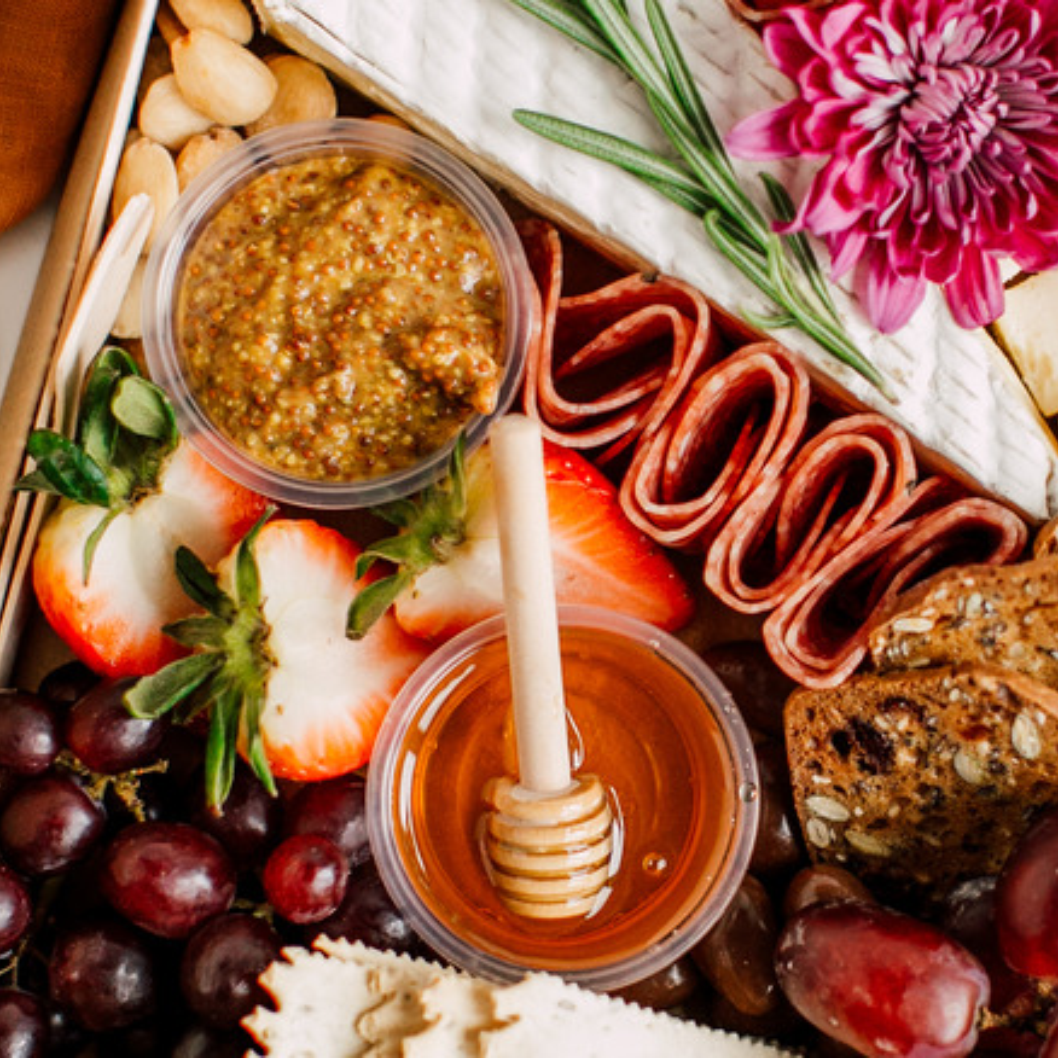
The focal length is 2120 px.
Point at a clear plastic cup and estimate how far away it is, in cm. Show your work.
Position in the image: (614, 742)
Endpoints: (368, 820), (754, 781)
Apparent span = √((754 − 368)² + (820 − 781)²) = 388 px
Actual span ≈ 7.0 cm
Depth = focal length × actual span ÷ apparent span = 2120 × 7.0 ÷ 388 = 38.2 cm
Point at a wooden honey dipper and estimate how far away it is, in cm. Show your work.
Position in the image: (544, 788)
Endpoints: (515, 416), (559, 914)
Apparent span = √((559 − 515)² + (914 − 416)²) = 500 px
Actual span ≈ 8.4 cm
Depth = focal length × actual span ÷ apparent span = 2120 × 8.4 ÷ 500 = 35.6 cm
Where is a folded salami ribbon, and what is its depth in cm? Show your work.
Position in the image: (750, 462)
Endpoints: (522, 235), (914, 583)
Apparent span = √((914 − 522)² + (583 − 235)²) = 524 px
Actual span ≈ 9.5 cm
Depth = focal length × actual span ÷ apparent span = 2120 × 9.5 ÷ 524 = 38.4 cm
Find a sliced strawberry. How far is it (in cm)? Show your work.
Position in the image: (474, 568)
Endpoints: (363, 556), (665, 554)
Apparent span = √((665 − 363)² + (556 − 554)²) = 302 px
Actual span ≈ 5.4 cm
Depth = focal length × actual span ÷ apparent span = 2120 × 5.4 ÷ 302 = 37.9 cm
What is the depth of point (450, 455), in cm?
37.6
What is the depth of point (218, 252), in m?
0.376
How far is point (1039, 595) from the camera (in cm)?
36.3
